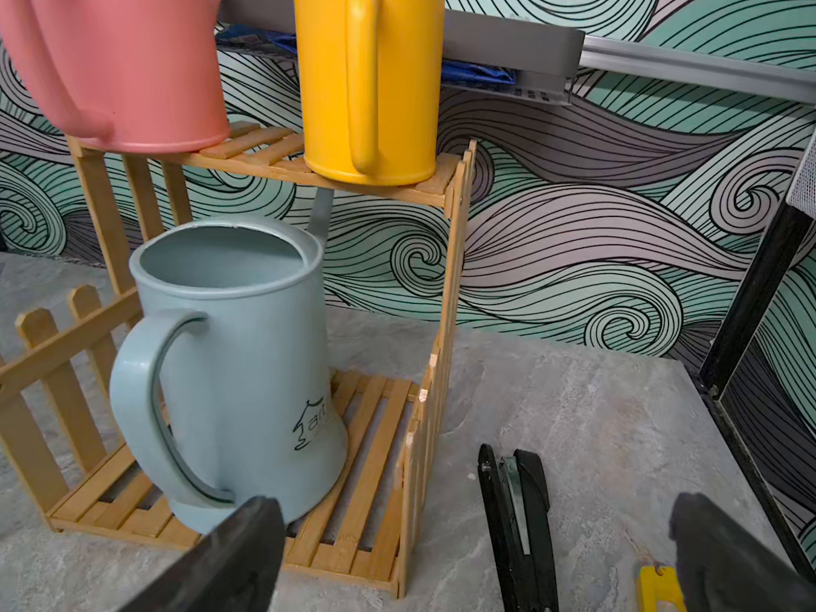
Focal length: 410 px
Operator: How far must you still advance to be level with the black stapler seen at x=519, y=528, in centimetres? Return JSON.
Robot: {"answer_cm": 17}
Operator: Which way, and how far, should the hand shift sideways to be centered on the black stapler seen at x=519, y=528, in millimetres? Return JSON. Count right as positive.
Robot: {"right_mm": 42}
